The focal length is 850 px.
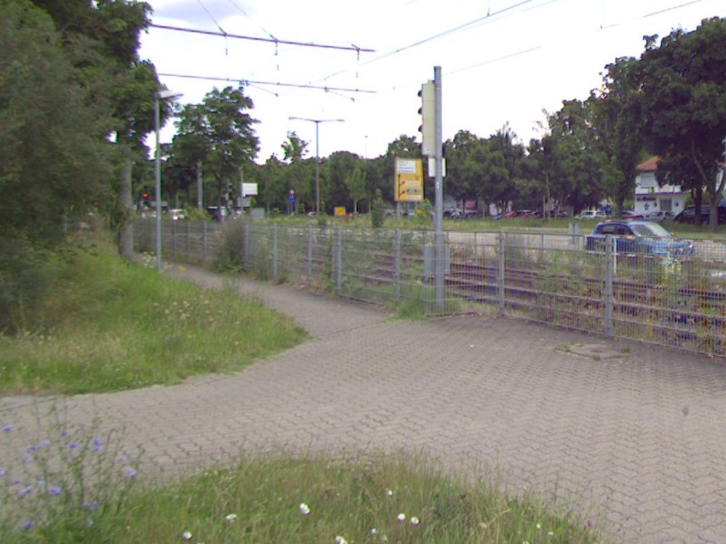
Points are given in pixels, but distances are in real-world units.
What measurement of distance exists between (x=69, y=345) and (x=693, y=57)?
47.7m

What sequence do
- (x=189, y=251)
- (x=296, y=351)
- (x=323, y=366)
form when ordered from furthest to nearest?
(x=189, y=251), (x=296, y=351), (x=323, y=366)

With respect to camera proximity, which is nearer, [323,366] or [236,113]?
[323,366]

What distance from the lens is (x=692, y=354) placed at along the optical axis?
888 centimetres

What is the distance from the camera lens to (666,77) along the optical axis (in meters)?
48.5

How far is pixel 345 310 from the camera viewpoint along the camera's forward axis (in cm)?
1377

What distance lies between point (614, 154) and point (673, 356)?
67347mm

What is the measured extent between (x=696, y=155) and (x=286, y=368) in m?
49.8

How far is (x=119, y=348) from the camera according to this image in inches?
348

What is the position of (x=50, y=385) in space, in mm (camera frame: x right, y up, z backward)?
(-2603, -915, -7776)

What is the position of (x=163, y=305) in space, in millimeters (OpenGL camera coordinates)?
(-2331, -376, -10681)

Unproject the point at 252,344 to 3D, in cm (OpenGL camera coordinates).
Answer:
(-117, -76, -972)

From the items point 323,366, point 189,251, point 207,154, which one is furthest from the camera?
point 207,154

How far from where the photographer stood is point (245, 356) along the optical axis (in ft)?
30.2

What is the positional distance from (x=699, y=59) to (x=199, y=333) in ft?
152

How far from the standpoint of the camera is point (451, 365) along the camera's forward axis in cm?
858

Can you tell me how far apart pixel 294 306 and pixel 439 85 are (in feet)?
14.3

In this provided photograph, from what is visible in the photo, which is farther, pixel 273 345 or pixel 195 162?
pixel 195 162

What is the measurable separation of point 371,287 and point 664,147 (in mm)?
42823

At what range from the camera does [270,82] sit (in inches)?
1185

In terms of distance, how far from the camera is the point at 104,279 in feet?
41.2

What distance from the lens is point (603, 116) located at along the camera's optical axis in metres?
74.1
